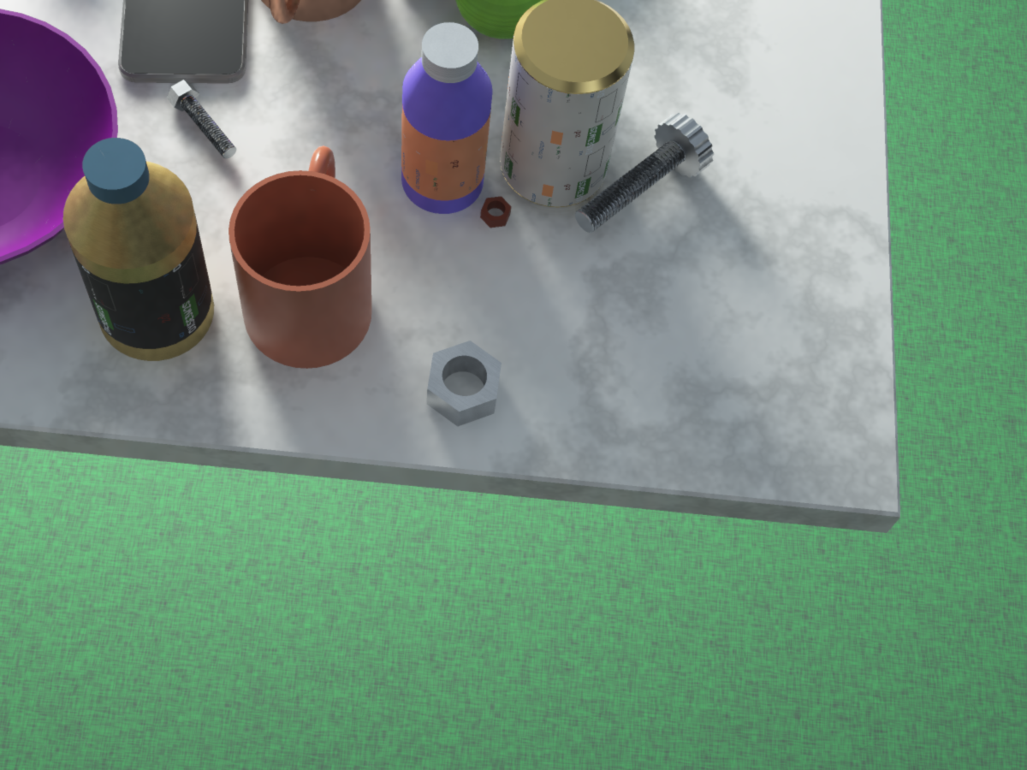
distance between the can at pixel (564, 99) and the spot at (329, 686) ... 0.985 m
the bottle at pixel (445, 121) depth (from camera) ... 0.834 m
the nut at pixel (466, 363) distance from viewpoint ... 0.863 m
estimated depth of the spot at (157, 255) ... 0.770 m
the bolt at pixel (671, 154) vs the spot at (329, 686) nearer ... the bolt at pixel (671, 154)
